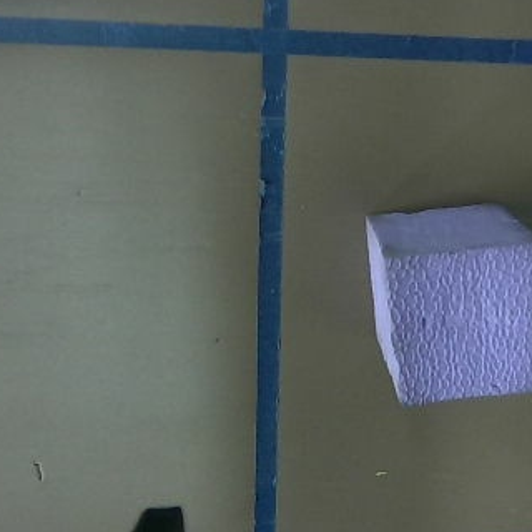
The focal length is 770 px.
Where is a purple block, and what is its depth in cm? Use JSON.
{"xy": [456, 303], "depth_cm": 27.8}
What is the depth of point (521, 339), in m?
0.283
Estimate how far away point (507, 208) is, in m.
0.333
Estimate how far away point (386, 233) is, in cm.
30.3
